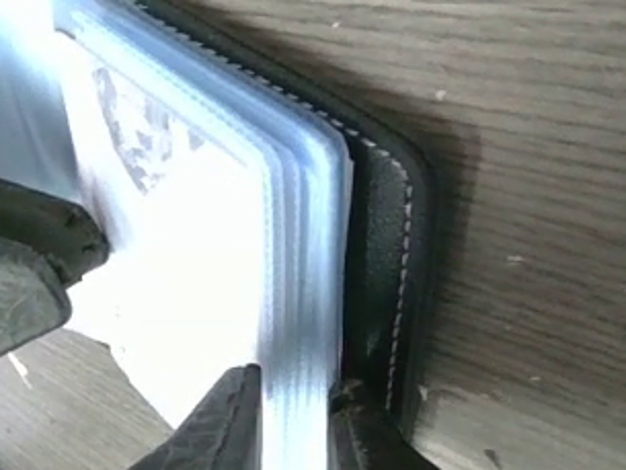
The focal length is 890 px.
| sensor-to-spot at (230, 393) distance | 13 cm |
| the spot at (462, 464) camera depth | 14 cm |
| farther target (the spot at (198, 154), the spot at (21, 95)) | The spot at (21, 95) |
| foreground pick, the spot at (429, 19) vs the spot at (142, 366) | The spot at (429, 19) |
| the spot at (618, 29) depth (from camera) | 9 cm |
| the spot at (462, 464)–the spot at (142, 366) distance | 7 cm |
